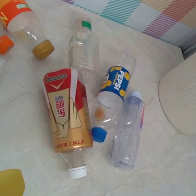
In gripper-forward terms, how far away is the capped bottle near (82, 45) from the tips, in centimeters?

Estimated 33.2 centimeters.

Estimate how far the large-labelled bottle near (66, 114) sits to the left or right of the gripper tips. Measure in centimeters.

Maybe 7.3 centimeters to the left.

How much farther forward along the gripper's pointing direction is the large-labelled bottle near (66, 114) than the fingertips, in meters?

About 0.188 meters along the axis.

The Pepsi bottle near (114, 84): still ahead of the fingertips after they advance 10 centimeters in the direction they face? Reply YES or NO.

YES

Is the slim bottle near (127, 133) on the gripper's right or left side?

Confirmed: right.

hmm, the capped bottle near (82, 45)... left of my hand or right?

It's left for the capped bottle near (82, 45).

